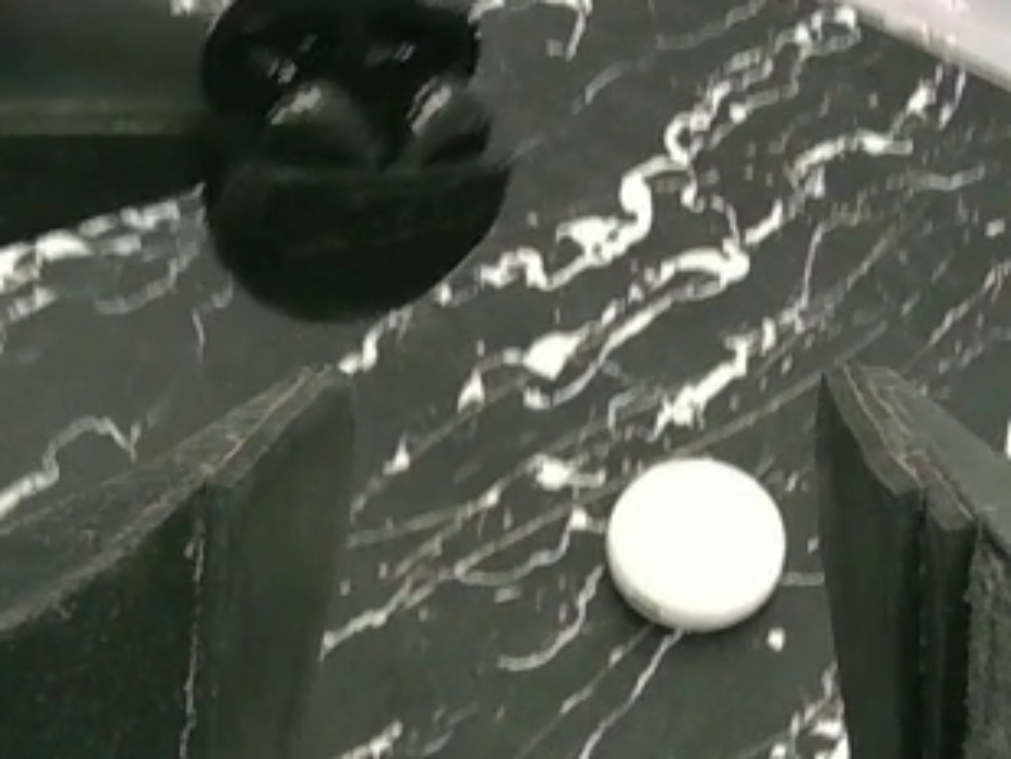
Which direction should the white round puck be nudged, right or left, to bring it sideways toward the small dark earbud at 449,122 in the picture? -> left
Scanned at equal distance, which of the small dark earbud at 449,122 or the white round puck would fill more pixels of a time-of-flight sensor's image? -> the white round puck
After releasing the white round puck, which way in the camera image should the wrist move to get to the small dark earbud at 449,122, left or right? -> left
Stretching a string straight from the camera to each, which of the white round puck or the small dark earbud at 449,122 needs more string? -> the white round puck
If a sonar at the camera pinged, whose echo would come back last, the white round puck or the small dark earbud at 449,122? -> the white round puck
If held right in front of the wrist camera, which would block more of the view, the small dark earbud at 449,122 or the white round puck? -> the white round puck
